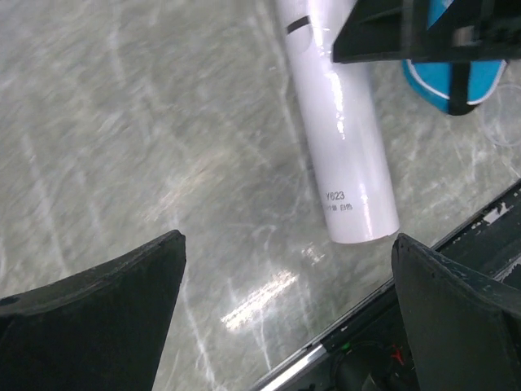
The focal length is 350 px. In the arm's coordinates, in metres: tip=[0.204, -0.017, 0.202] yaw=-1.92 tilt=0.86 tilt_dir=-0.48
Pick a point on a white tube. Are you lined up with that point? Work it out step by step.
White tube: at (330, 85)
Where the gripper would land if lowered straight down: (266, 208)
Error right in the picture ≈ 0.041 m
Error up in the picture ≈ 0.095 m
Picture right, in the arm's axes = (cos(yaw), sin(yaw)) = (cos(-1.92), sin(-1.92)) = (-0.342, -0.940)
Picture up, in the arm's axes = (-sin(yaw), cos(yaw)) = (0.940, -0.342)
Move = error right * picture right + error up * picture up = 0.041 * (-0.342, -0.940) + 0.095 * (0.940, -0.342) = (0.075, -0.071) m
New position = tip + move = (0.204, -0.017) + (0.075, -0.071) = (0.279, -0.088) m
Length of the move = sqrt(0.075^2 + (-0.071)^2) = 0.103 m
Lined up (within 0.02 m)? 0.103 >= 0.02, so no
